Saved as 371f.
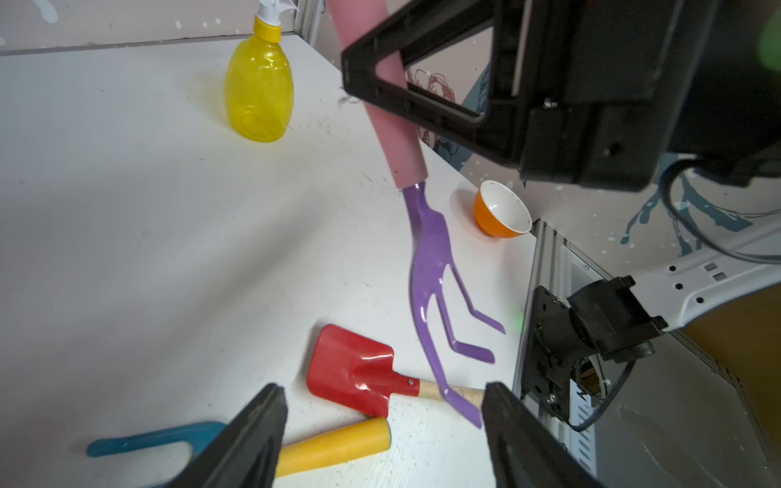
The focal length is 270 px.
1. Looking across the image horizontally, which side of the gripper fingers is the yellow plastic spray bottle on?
left
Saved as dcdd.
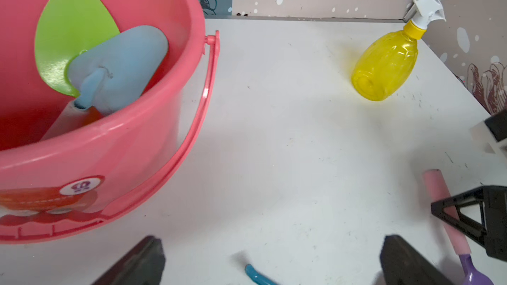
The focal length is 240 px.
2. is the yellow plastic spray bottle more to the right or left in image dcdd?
right
